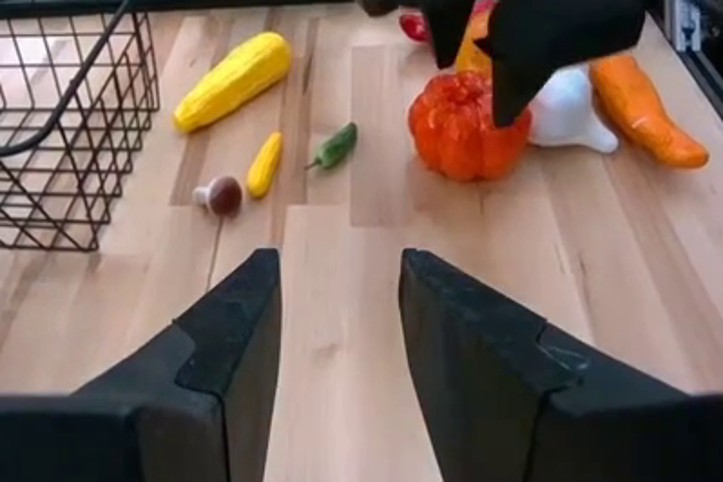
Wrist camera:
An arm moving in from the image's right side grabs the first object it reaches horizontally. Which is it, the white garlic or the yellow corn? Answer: The white garlic
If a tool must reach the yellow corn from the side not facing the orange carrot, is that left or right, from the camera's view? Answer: Left
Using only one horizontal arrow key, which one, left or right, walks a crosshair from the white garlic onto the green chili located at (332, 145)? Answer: Left
